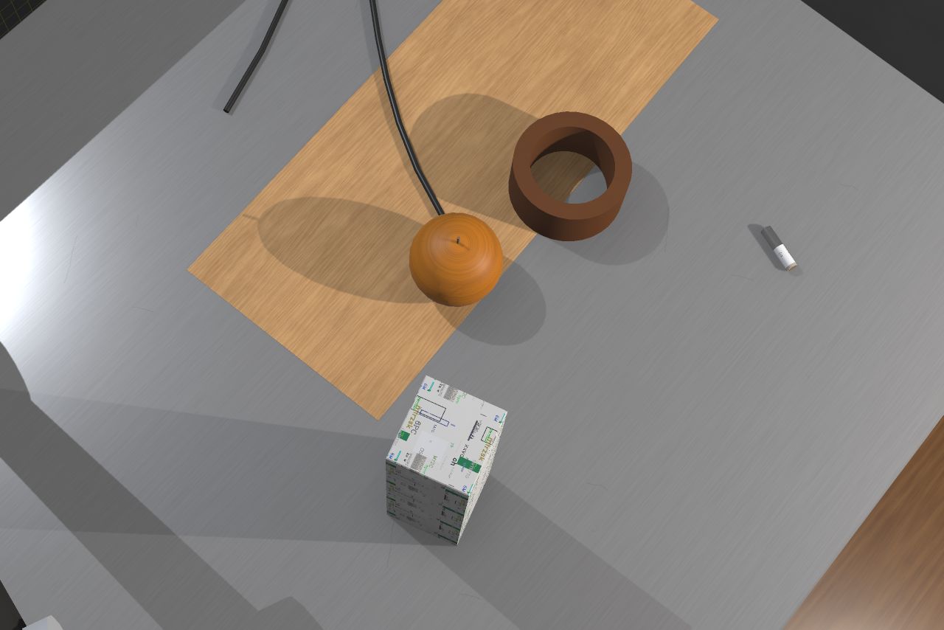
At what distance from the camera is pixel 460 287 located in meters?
1.119

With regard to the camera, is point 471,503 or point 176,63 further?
point 176,63

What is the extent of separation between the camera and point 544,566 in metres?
1.102

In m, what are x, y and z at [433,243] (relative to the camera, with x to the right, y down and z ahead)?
(-0.033, -0.061, 1.119)

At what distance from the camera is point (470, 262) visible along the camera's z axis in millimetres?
1114

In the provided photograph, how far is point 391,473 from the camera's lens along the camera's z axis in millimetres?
962

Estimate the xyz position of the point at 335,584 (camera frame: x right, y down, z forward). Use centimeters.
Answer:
(-11.1, 22.0, 108.7)

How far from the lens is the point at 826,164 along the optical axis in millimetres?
1246

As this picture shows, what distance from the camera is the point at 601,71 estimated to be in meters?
1.266

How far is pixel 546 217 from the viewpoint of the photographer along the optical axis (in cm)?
116.8

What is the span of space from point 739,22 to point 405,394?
498 mm

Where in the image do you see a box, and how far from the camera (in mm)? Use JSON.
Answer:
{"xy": [442, 459], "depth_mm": 930}

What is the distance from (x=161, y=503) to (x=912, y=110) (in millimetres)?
784

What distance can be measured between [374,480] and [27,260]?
36.4 cm

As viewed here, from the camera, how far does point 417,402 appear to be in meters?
0.944

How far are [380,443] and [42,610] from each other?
302mm

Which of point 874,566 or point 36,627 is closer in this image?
point 36,627

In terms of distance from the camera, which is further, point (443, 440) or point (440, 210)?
point (440, 210)
